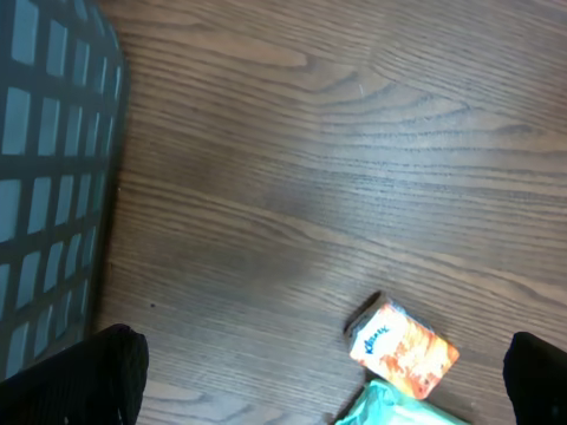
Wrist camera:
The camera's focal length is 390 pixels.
How far laterally do the gripper fingers have to travel to be aligned with the snack bag located at (x=397, y=348), in centimeters? Return JSON. Positive means right. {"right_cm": 5.9}
Distance of the snack bag located at (x=397, y=348) from the lens, in centimeters? Return JSON. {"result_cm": 29.4}
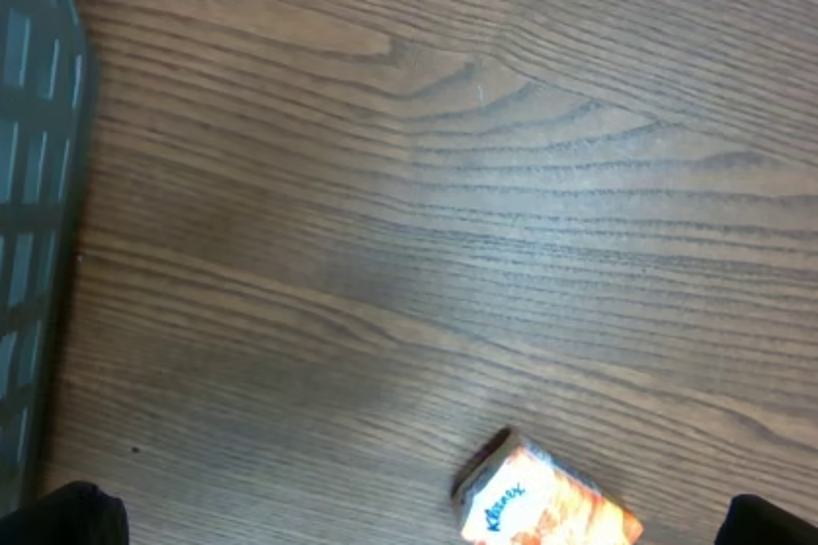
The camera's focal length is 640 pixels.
How far laterally do the gripper fingers have to travel to be aligned with the orange box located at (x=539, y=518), in centimeters? Return JSON. Count right as positive. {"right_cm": 5.8}
Distance of the orange box from the lens, in centimeters? Return JSON. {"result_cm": 29.4}
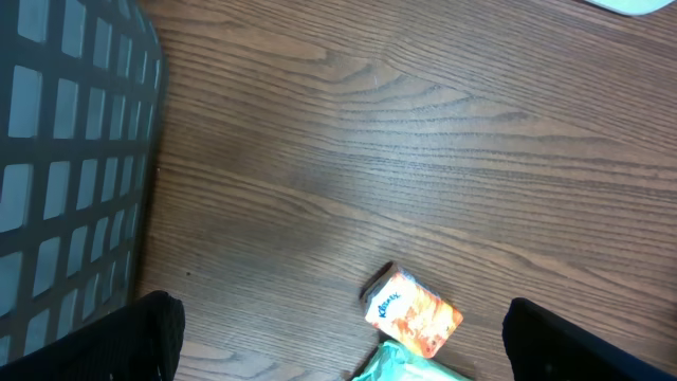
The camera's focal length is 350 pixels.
How far laterally do the gripper fingers have to travel to be aligned with the orange box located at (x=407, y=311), in centimeters? Return JSON. Use signs: + is right. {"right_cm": 5.8}
Distance of the orange box from the lens, in centimeters? Return JSON. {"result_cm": 29.4}
